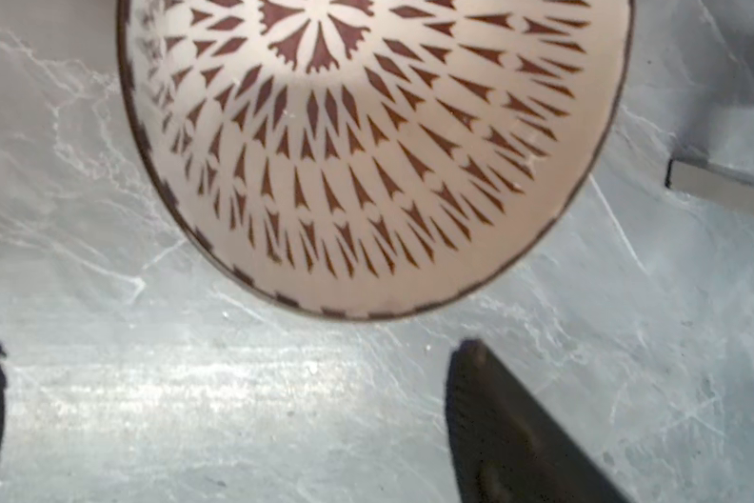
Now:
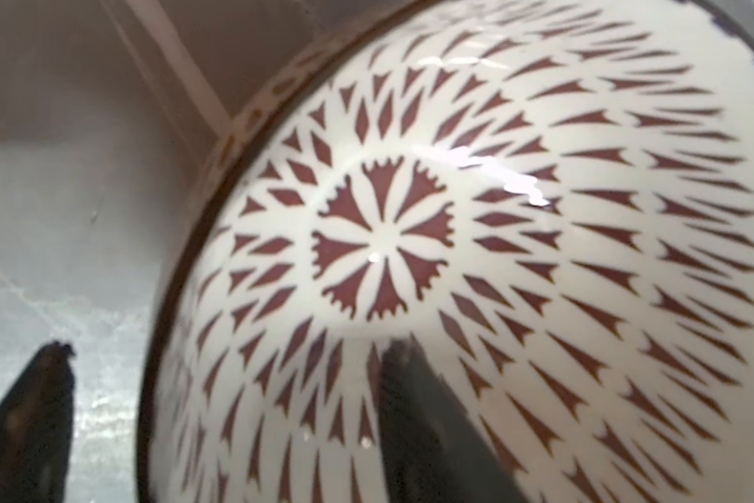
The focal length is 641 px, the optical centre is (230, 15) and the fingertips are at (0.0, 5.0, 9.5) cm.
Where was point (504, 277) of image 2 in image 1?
[415, 38]
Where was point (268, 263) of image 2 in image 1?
[223, 13]
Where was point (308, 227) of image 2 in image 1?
out of view
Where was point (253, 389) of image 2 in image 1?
[214, 104]
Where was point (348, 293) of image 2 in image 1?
[290, 50]
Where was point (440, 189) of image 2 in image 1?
out of view
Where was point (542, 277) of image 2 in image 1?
[444, 35]
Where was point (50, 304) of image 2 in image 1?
[53, 63]
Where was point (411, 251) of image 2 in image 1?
[340, 19]
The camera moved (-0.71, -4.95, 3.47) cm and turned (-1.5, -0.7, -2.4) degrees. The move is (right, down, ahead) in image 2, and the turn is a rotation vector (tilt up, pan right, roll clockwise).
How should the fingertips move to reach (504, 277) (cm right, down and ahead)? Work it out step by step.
Same point in image 1: (415, 38)
Lens distortion: small
Corrected for the turn = (415, 38) rotated by (1.5, 0.7, 2.4) degrees = (423, 29)
Parallax in y = 29 − 277 = -248 px
Pixels from centre = 29 − 15 = 14 px
Depth = (focal length × move down − pixels from centre × move ahead) ÷ parallax = (641 × (-4.95) − 14 × 3.47) ÷ (-248) = (-3172.95 − 48.58) ÷ (-248) = -3221.53 ÷ (-248) = 13.0 cm
Right of the camera ≈ 5.6 cm
Down from the camera ≈ 5.0 cm
From the fingertips = (right, down, depth) − fingertips = (5.6, 5.0, 13.0) − (0.0, 5.0, 9.5) = (5.6, 0.0, 3.5) cm
If I closed now, would that point be between the fingertips? no
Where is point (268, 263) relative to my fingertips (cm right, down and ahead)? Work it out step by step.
Same point in image 1: (223, 13)
Lens distortion: small
Corrected for the turn = (223, 13) rotated by (1.5, 0.7, 2.4) degrees = (231, -4)
Parallax in y = -4 − 263 = -267 px
Pixels from centre = -4 − 15 = -19 px
Depth = (focal length × move down − pixels from centre × move ahead) ÷ parallax = (641 × (-4.95) − (-19) × 3.47) ÷ (-267) = (-3172.95 − (-65.93)) ÷ (-267) = -3107.02 ÷ (-267) = 11.6 cm
Right of the camera ≈ 0.7 cm
Down from the camera ≈ 4.2 cm
From the fingertips = (right, down, depth) − fingertips = (0.7, 4.2, 11.6) − (0.0, 5.0, 9.5) = (0.7, -0.8, 2.1) cm
If I closed now, would that point be between the fingertips? no
